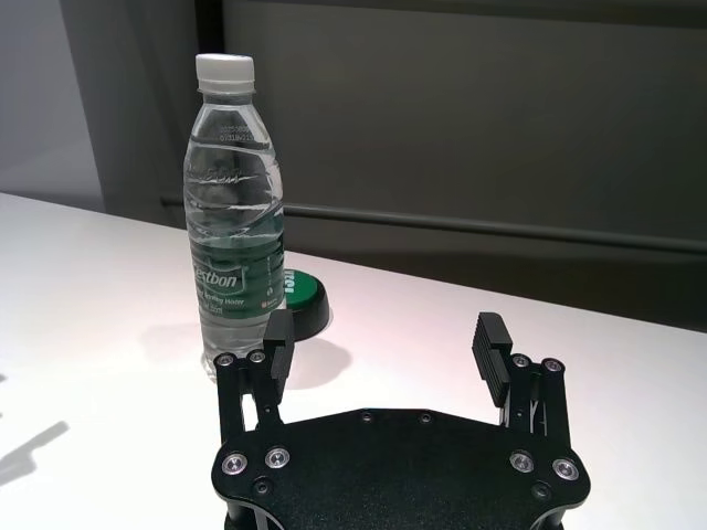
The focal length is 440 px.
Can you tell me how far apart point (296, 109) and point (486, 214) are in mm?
440

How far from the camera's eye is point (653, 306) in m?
0.948

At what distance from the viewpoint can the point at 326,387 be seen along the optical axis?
0.331 meters

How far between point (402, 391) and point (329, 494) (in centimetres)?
24.5

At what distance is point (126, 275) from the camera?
456 mm

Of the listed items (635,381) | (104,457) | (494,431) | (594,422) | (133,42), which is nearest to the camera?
(494,431)

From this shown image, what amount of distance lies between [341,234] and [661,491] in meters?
0.780

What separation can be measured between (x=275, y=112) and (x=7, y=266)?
0.556 metres

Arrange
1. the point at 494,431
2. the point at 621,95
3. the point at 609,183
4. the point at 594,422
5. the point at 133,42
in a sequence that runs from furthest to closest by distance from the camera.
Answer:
1. the point at 609,183
2. the point at 621,95
3. the point at 133,42
4. the point at 594,422
5. the point at 494,431

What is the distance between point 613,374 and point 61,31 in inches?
27.46

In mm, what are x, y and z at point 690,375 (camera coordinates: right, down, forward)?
(283, 90, 364)

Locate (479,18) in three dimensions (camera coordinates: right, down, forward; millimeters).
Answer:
(214, -434, 744)

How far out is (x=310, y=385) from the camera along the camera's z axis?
0.331 metres

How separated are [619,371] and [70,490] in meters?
0.405

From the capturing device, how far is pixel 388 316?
422mm

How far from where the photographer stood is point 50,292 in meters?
0.419

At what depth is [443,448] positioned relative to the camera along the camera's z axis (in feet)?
0.346

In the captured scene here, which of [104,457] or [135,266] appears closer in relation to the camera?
[104,457]

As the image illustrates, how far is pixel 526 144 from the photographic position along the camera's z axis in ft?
2.713

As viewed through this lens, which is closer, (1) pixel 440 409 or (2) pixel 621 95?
(1) pixel 440 409

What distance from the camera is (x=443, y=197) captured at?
89.8 centimetres

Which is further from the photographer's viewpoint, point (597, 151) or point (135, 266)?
point (597, 151)

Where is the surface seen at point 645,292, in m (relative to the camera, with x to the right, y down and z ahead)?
(0.628, 0.048, 0.936)
